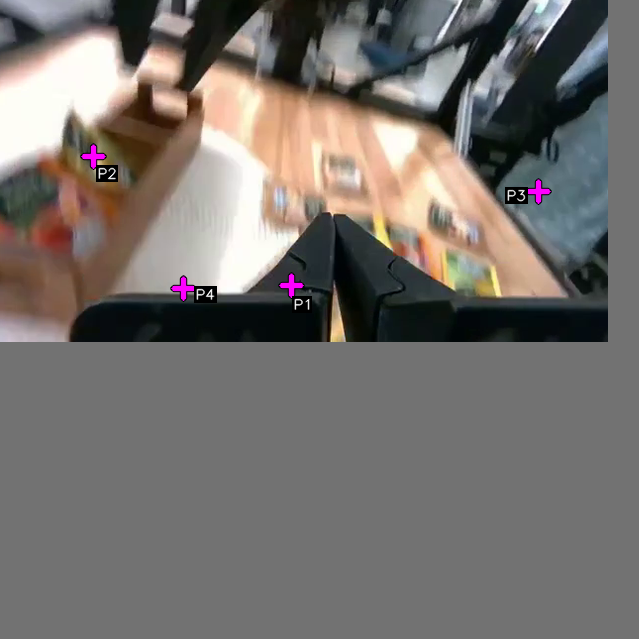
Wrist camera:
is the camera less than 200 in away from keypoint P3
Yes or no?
Yes.

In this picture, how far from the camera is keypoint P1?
Looking through the camera, keypoint P1 is about 2.4 in away.

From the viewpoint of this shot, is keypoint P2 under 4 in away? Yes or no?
No.

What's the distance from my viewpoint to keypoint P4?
The z-distance from the camera to keypoint P4 is 9.5 in.

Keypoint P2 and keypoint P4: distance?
distance from keypoint P2 to keypoint P4 is roughly 4.9 in

